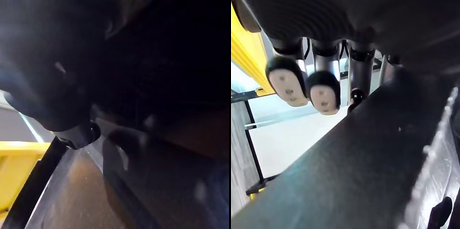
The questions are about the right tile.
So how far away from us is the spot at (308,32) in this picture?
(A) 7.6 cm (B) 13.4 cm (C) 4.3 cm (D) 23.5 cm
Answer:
(A)
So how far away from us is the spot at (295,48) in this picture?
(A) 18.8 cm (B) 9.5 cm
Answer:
(B)
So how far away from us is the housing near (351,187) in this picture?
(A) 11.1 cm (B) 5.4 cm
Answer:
(B)
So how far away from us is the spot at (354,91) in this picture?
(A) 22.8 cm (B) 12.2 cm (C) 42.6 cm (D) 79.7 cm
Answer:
(B)
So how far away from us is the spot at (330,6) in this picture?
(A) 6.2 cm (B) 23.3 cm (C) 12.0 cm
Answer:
(A)
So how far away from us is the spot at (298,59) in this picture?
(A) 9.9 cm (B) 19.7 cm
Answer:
(A)
